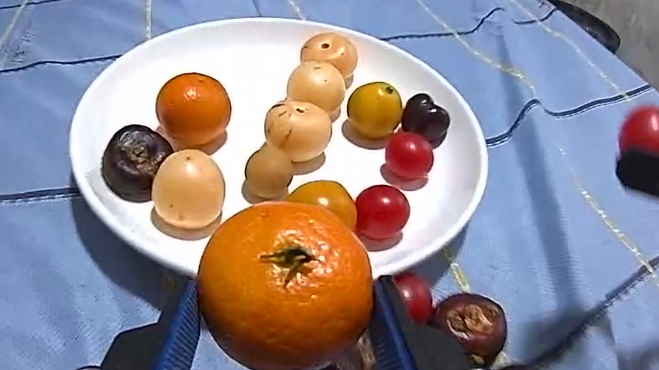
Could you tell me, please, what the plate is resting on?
A blue cloth with lines on it

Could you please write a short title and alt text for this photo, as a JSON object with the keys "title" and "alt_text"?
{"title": "Gripper Holding an Orange Fruit", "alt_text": "A gripper holds an orange fruit in front of a white plate of assorted small round fruits on a blue cloth."}

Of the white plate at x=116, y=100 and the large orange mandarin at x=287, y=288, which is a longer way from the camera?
The white plate.

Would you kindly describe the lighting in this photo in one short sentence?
The scene is brightly lit, with shiny highlights on the fruit.

